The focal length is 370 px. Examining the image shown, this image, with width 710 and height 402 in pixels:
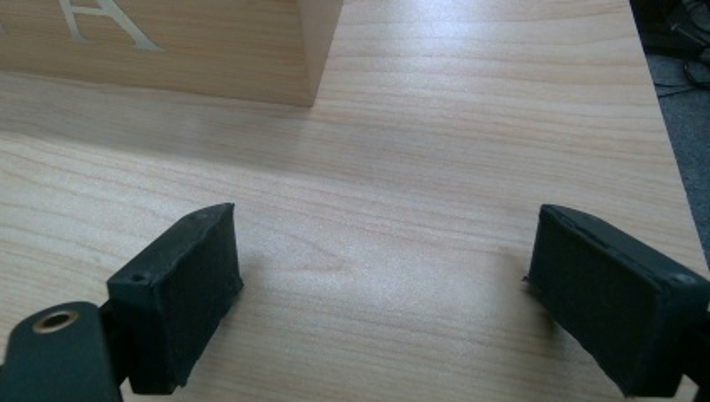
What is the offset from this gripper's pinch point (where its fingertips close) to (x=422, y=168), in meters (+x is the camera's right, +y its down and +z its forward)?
(0.013, -0.017, 0.006)

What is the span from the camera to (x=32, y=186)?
11.5cm

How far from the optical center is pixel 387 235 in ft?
0.352

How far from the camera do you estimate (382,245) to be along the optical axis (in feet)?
0.347

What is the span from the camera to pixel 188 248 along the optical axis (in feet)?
0.219

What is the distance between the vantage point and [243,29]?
4.20 inches

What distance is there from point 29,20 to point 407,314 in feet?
0.489

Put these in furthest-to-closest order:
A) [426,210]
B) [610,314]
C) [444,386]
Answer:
1. [426,210]
2. [444,386]
3. [610,314]

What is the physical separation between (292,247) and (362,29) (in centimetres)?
9.9

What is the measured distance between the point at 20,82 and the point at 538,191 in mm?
190

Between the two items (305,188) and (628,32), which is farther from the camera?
(628,32)

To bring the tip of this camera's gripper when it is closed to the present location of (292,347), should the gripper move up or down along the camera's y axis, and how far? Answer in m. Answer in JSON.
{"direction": "down", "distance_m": 0.031}

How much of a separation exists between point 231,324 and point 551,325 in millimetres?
84

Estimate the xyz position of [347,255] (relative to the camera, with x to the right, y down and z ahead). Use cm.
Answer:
(-0.2, 1.6, 10.4)

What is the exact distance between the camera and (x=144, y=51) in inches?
4.71

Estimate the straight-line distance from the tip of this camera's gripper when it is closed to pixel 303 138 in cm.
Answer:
4.0

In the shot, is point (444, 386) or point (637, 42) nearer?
point (444, 386)

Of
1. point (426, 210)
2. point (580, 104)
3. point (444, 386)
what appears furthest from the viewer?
point (580, 104)

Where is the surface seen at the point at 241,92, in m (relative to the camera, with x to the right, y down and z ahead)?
(-0.040, -0.038, 0.130)

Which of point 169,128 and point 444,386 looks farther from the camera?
point 169,128

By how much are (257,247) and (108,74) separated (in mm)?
90

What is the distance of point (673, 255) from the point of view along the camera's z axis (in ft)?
0.341

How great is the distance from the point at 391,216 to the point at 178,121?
8.2 centimetres

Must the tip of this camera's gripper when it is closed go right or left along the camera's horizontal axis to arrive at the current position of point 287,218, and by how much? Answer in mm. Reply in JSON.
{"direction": "left", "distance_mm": 29}

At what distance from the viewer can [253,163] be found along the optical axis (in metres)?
0.119

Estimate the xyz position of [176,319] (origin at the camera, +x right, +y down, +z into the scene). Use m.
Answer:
(-0.031, 0.020, 0.062)

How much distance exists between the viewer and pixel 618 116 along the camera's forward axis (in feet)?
0.423
